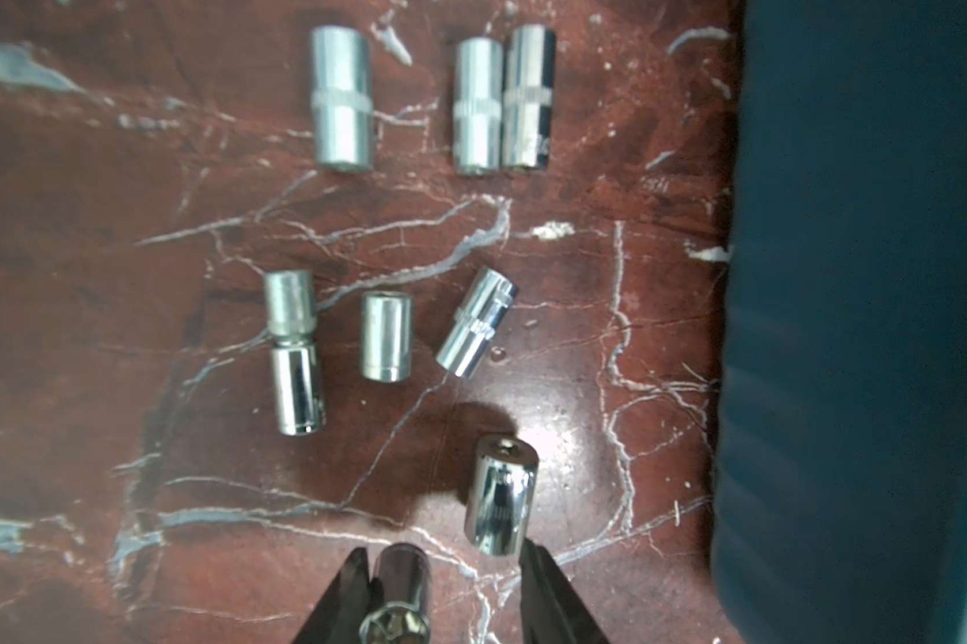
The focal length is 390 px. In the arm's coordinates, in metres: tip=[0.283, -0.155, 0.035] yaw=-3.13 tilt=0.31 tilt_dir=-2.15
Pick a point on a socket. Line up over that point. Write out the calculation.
Socket: pixel (397, 609)
Where the gripper would land: (435, 507)
Offset right in the picture ≈ -0.013 m
Offset up in the picture ≈ -0.003 m
Picture right, in the arm's axes = (cos(yaw), sin(yaw)) = (cos(-3.13), sin(-3.13)) = (-1.000, -0.012)
Picture up, in the arm's axes = (-sin(yaw), cos(yaw)) = (0.012, -1.000)
Move = offset right * picture right + offset up * picture up = -0.013 * (-1.000, -0.012) + (-0.003) * (0.012, -1.000) = (0.013, 0.003) m
Goal = tip + move = (0.283, -0.155) + (0.013, 0.003) = (0.296, -0.152) m
Distance to move = sqrt(0.013^2 + 0.003^2) = 0.013 m
Lined up before the move (within 0.02 m)? 0.013 < 0.02, so yes
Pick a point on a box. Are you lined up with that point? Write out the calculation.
Box: pixel (854, 359)
Where the gripper would land: (435, 507)
Offset right in the picture ≈ 0.072 m
Offset up in the picture ≈ 0.052 m
Picture right, in the arm's axes = (cos(yaw), sin(yaw)) = (cos(-3.13), sin(-3.13)) = (-1.000, -0.012)
Picture up, in the arm's axes = (-sin(yaw), cos(yaw)) = (0.012, -1.000)
Move = offset right * picture right + offset up * picture up = 0.072 * (-1.000, -0.012) + 0.052 * (0.012, -1.000) = (-0.071, -0.053) m
Goal = tip + move = (0.283, -0.155) + (-0.071, -0.053) = (0.212, -0.208) m
Distance to move = sqrt((-0.071)^2 + (-0.053)^2) = 0.089 m
Lined up (within 0.02 m)? 0.089 >= 0.02, so no
